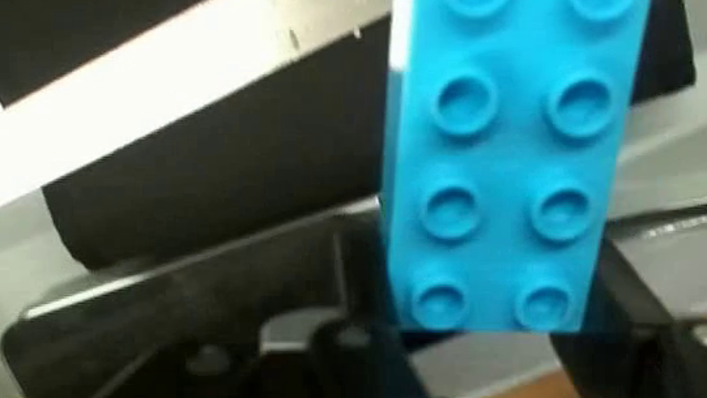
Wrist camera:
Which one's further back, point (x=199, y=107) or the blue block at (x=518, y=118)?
point (x=199, y=107)
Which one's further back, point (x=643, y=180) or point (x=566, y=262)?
point (x=643, y=180)
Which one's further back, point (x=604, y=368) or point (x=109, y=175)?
point (x=109, y=175)
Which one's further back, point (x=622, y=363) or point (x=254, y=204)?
point (x=254, y=204)
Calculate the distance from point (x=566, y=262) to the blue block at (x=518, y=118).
26 mm
